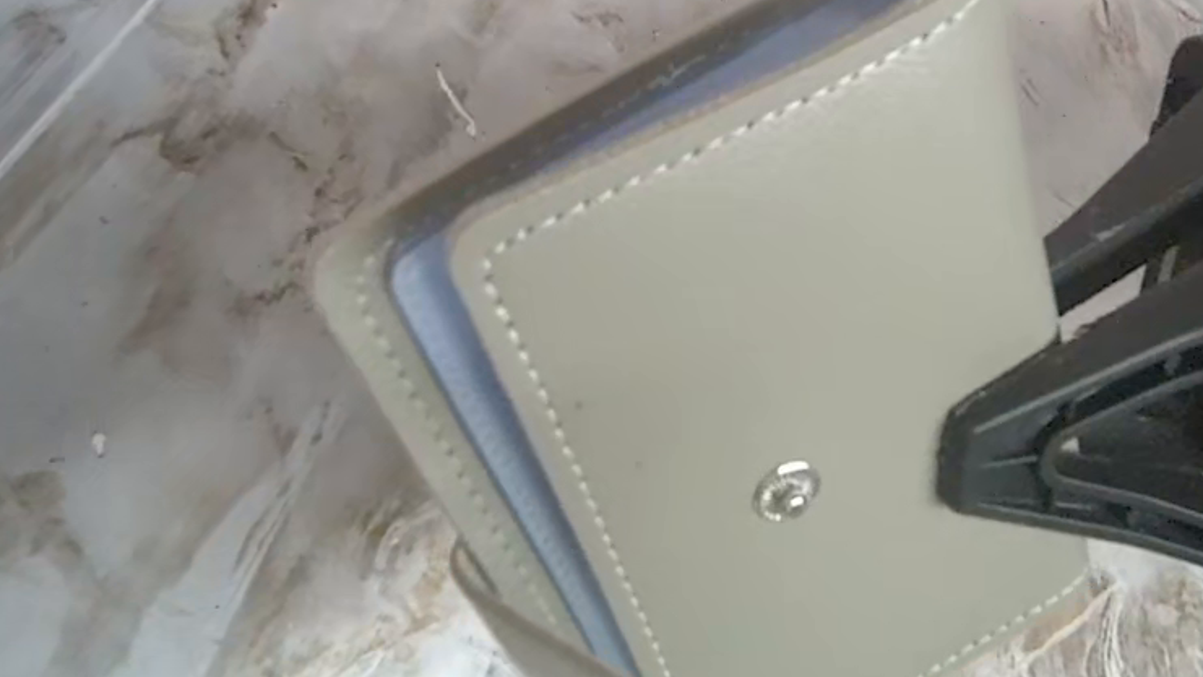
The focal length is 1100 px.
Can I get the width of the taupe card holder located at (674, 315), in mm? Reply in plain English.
The true width of the taupe card holder located at (674, 315) is 79 mm.
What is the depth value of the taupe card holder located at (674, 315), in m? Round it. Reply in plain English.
In camera coordinates, the taupe card holder located at (674, 315) has a depth of 0.12 m.
